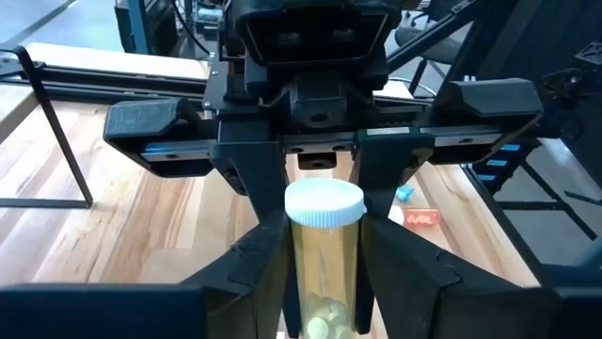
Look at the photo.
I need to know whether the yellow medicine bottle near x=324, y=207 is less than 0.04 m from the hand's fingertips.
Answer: yep
